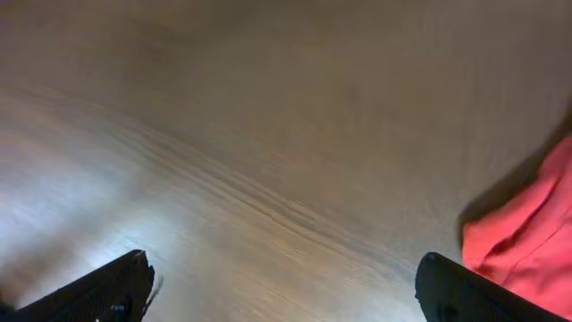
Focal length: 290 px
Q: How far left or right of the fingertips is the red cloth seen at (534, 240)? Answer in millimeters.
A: right: 199
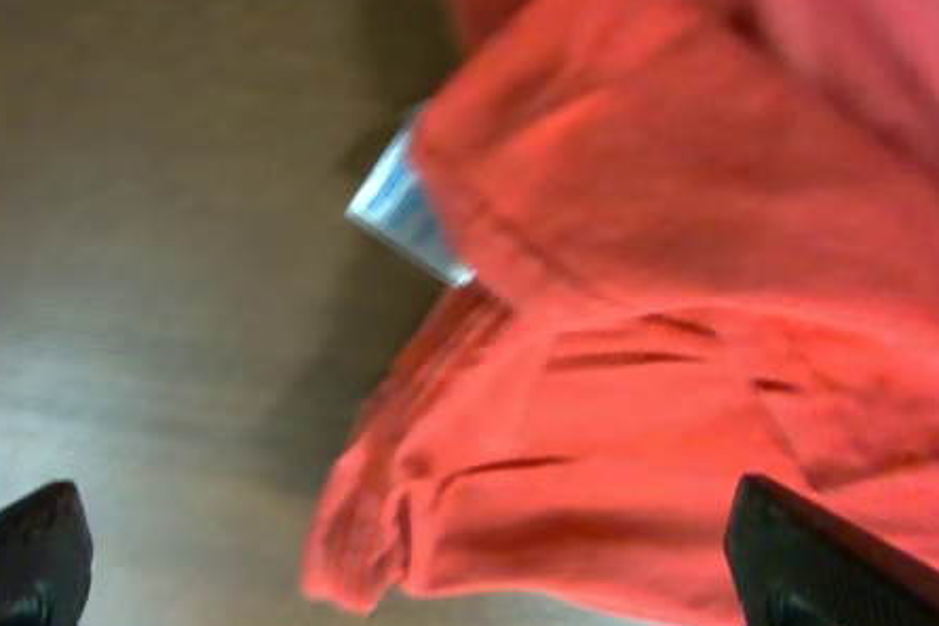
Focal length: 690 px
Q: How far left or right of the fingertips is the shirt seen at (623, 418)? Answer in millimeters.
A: right: 62
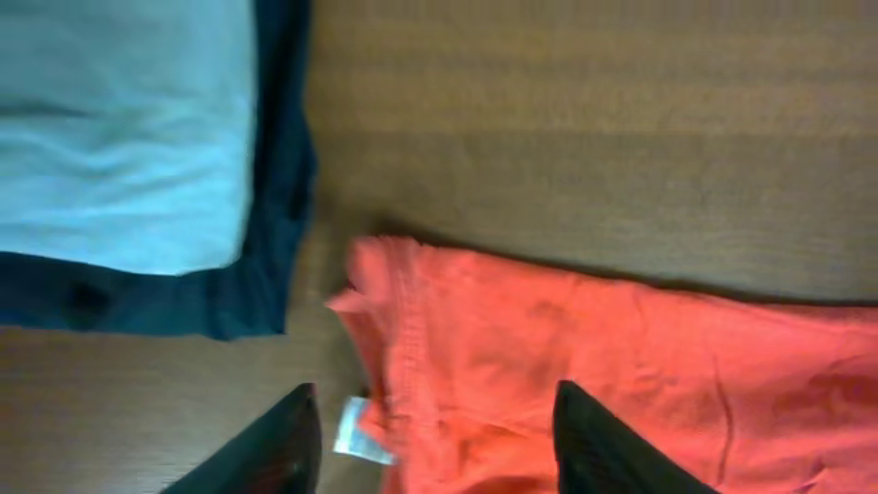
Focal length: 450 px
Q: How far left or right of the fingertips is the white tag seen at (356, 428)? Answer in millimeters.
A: left: 52
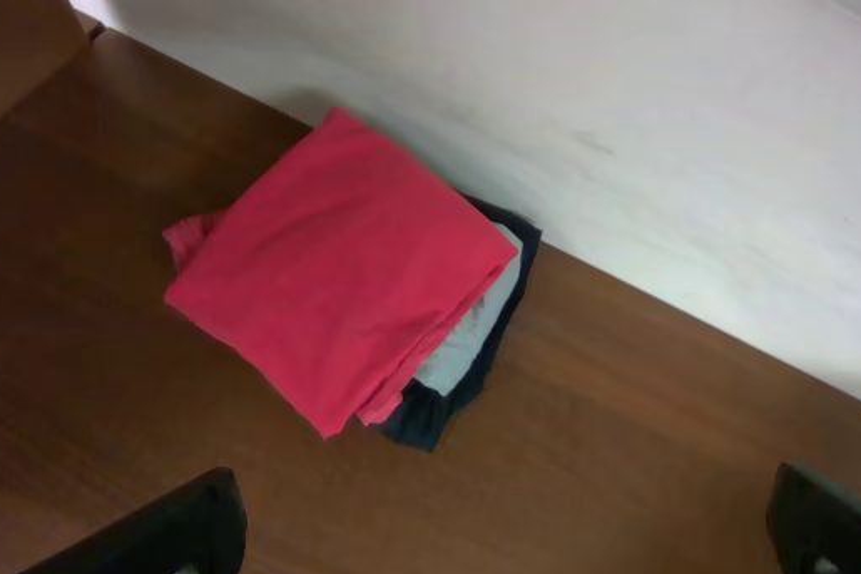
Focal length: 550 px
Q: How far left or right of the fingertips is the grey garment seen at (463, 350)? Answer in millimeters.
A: left: 42
